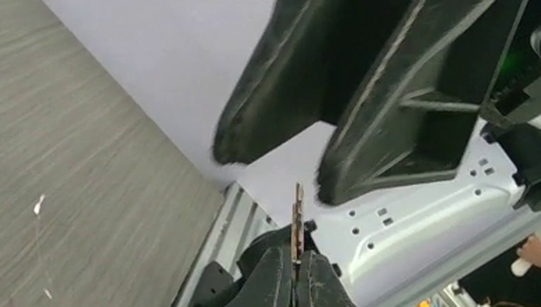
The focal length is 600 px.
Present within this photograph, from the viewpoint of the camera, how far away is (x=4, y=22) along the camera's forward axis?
2.163 feet

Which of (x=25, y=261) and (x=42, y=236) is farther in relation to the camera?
(x=42, y=236)

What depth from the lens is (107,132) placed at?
2.243 feet

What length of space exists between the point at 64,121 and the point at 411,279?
21.02 inches

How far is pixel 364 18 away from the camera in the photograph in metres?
0.201

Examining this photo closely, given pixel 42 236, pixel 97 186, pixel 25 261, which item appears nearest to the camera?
pixel 25 261

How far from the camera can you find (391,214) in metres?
0.527

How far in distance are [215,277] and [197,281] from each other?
25 millimetres

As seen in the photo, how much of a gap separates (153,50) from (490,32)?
2.185ft

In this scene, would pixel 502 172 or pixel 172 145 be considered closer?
pixel 502 172

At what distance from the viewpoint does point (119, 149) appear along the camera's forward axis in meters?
0.682

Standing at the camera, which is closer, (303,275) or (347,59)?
(303,275)

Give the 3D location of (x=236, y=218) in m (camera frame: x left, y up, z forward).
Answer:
(0.044, -0.087, 0.797)

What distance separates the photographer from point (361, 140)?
14.1 centimetres

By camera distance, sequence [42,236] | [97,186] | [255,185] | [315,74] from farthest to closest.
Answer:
1. [255,185]
2. [97,186]
3. [42,236]
4. [315,74]

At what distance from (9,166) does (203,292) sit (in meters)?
0.225

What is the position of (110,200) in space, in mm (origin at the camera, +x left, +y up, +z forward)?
(160, -48, 609)

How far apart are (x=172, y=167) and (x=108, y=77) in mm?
141

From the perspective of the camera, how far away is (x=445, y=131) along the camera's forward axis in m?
0.195

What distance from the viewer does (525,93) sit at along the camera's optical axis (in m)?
0.307

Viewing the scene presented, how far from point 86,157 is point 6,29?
16.6 cm

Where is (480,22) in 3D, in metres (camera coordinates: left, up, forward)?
(-0.064, 0.040, 0.182)

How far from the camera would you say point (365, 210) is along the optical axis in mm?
533
